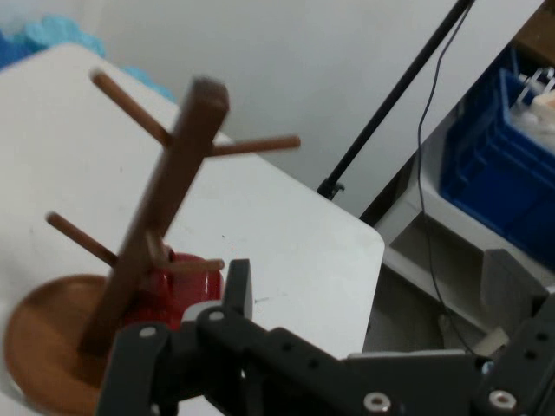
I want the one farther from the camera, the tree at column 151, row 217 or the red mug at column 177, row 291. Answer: the red mug
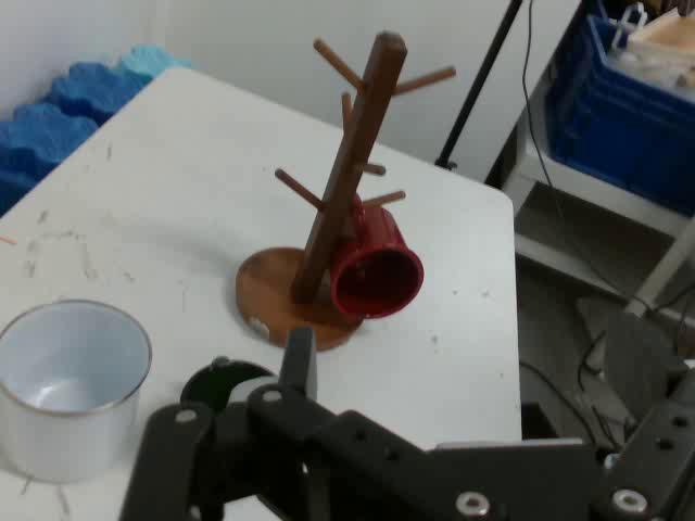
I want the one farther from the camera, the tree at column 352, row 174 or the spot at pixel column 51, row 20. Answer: the spot at pixel column 51, row 20
